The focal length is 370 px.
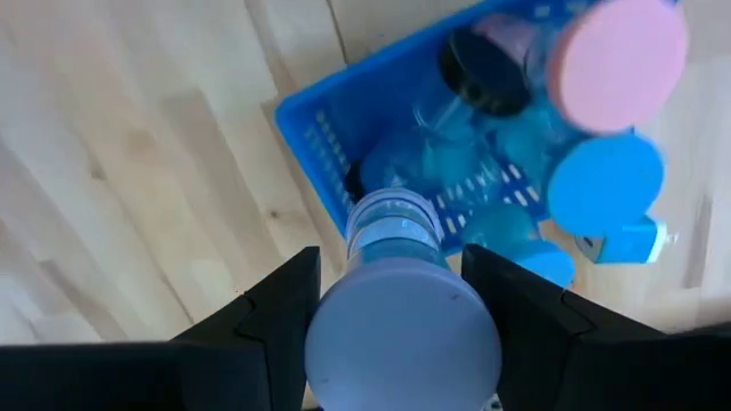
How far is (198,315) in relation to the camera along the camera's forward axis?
11.86 inches

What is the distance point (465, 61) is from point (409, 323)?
0.114 m

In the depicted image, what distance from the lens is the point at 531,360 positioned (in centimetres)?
6.9

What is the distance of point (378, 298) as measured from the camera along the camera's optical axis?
0.245ft

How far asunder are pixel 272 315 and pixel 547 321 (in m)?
0.049

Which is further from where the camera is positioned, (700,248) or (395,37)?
(700,248)

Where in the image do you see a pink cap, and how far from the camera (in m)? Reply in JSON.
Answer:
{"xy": [618, 63], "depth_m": 0.122}

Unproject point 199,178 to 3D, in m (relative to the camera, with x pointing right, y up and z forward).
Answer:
(-0.110, 0.016, 0.248)

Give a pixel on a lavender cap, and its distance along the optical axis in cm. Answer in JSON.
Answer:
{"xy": [402, 331], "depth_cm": 7.6}

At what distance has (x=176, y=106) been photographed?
227 millimetres

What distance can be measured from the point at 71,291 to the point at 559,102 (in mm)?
355

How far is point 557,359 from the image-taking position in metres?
0.062

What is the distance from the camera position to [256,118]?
231mm

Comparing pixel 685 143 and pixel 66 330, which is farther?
pixel 66 330

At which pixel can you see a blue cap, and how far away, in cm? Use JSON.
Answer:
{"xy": [604, 182], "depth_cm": 14.5}

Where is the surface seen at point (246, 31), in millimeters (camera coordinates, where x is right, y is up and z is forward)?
(-66, 97, 209)

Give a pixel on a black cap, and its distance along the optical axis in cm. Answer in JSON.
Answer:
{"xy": [486, 74], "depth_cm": 14.7}

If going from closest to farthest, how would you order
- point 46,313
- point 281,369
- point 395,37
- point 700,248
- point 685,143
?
point 281,369 < point 395,37 < point 685,143 < point 700,248 < point 46,313

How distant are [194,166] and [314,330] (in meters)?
0.203

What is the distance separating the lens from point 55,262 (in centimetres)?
27.7

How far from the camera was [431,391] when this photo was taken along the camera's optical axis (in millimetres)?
80
